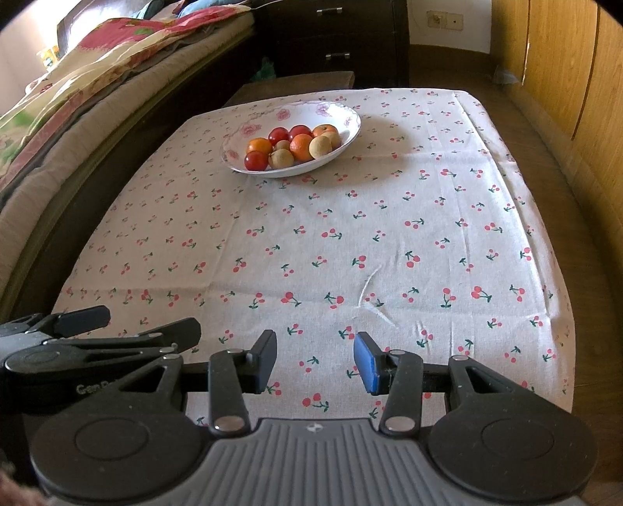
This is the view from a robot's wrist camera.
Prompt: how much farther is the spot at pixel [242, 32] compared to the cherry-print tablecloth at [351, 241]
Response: Roughly 47.4cm

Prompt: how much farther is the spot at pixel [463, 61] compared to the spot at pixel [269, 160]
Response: Roughly 69.7cm

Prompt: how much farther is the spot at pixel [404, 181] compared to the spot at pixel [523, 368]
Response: Roughly 13.3cm

